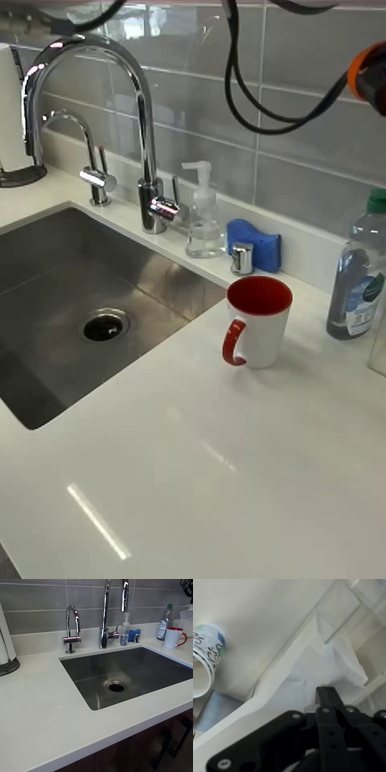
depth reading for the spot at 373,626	36.8 centimeters
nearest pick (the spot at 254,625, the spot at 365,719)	The spot at 365,719
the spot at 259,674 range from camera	43.6 centimeters
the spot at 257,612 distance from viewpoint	36.5 centimeters
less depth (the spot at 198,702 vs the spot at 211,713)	The spot at 211,713
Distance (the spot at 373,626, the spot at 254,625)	20.7 centimeters
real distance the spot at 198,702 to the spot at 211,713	8.7 centimeters
